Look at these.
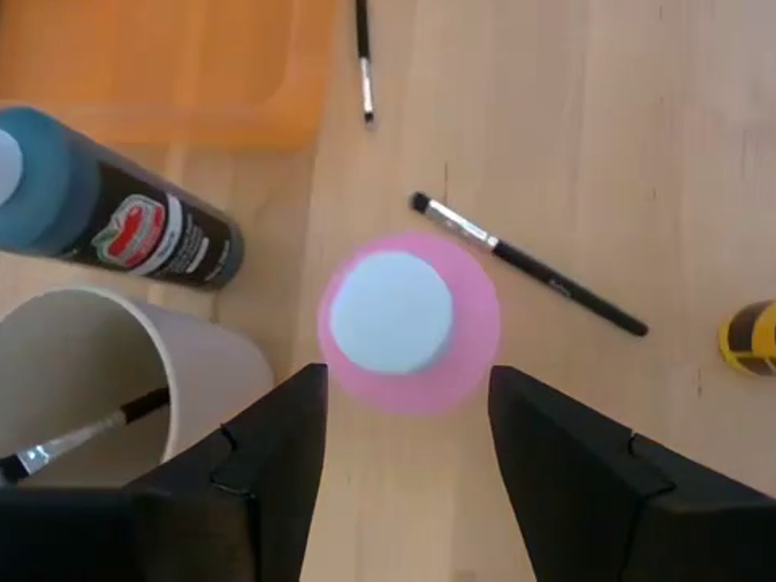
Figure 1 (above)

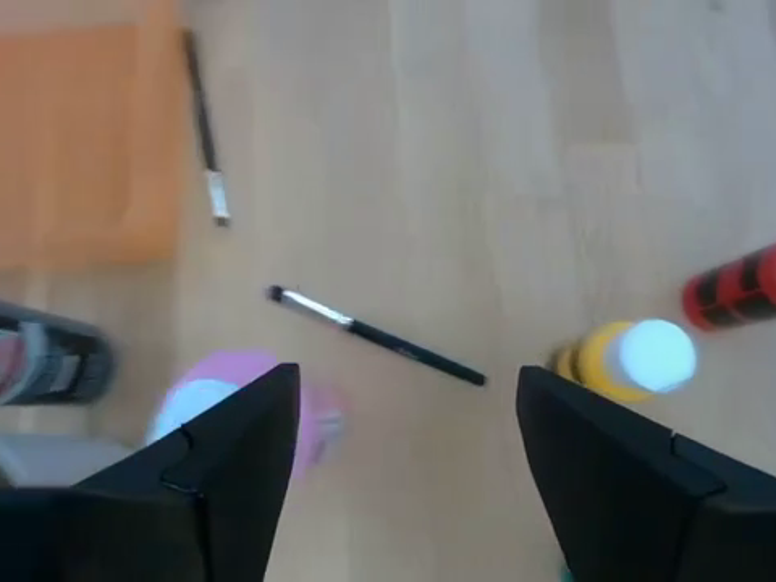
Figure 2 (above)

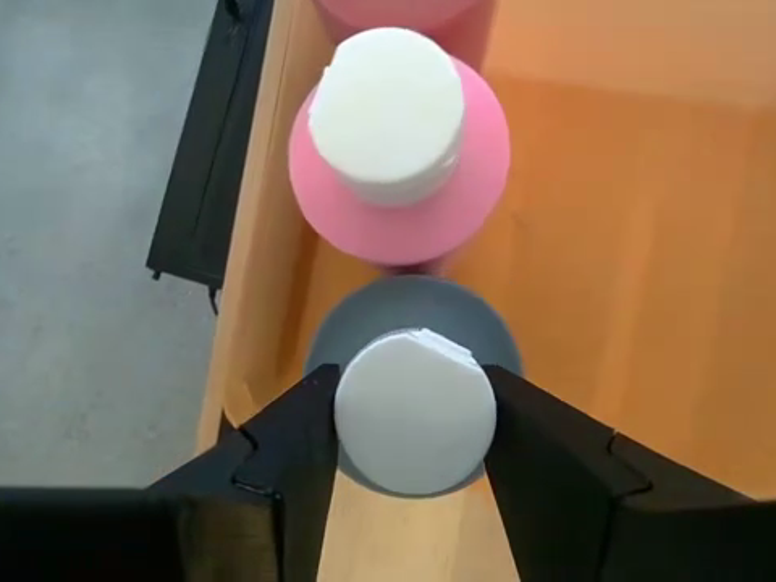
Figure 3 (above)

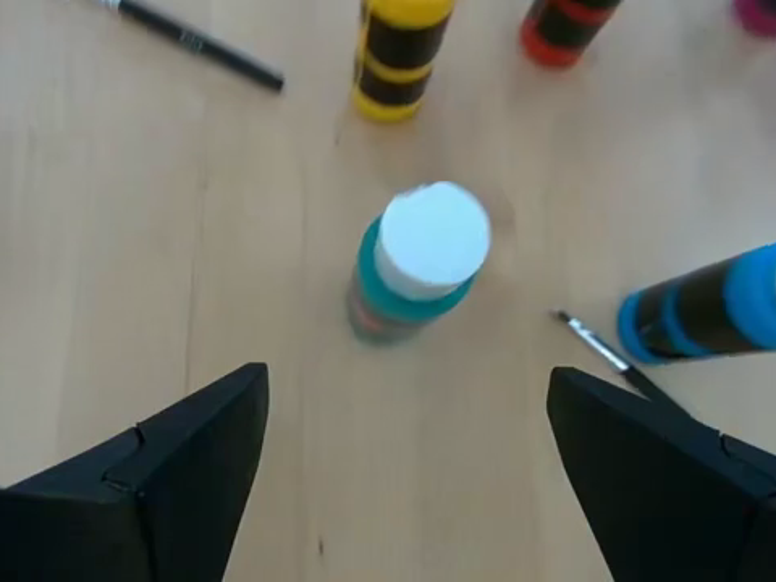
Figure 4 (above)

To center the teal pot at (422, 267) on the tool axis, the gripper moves 0 cm to the right and 2 cm up.
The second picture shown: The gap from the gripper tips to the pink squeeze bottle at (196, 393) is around 6 cm.
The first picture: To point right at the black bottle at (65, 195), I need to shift 11 cm to the left and 3 cm up.
